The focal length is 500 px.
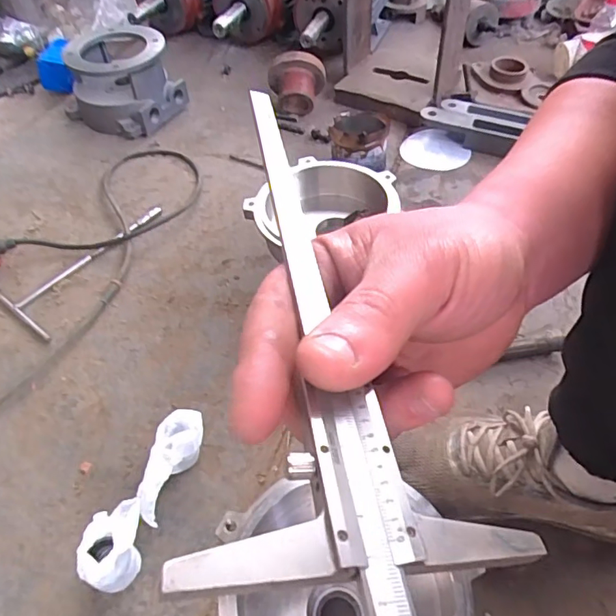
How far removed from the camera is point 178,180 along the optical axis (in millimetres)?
923

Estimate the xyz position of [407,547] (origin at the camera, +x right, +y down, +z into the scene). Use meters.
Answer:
(0.025, 0.060, 0.125)

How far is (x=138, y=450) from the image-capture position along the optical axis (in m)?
0.597

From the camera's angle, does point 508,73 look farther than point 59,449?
Yes

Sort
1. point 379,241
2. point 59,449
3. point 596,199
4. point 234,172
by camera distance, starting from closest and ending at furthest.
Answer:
point 379,241 < point 596,199 < point 59,449 < point 234,172

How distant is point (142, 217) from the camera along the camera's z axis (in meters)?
0.851

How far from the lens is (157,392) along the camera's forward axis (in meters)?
0.647

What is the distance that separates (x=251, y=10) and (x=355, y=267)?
1.136m

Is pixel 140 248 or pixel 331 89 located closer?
pixel 140 248

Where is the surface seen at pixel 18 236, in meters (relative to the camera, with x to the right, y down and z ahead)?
(-0.486, -0.120, 0.840)

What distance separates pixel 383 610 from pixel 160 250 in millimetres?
765

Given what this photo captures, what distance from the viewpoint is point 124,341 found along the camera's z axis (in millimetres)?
697

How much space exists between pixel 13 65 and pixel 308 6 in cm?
73.6

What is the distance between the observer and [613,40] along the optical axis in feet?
1.034

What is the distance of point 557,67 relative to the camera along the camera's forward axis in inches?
43.73

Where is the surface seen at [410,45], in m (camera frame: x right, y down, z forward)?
(0.236, -0.604, 1.150)

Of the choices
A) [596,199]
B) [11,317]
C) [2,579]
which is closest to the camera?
[596,199]

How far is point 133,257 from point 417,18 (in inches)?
39.45

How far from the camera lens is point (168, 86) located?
3.344 feet

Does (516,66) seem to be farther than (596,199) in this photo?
Yes

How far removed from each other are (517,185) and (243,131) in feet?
2.809

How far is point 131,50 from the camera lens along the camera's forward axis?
3.397 feet

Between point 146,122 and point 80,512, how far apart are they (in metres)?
0.749
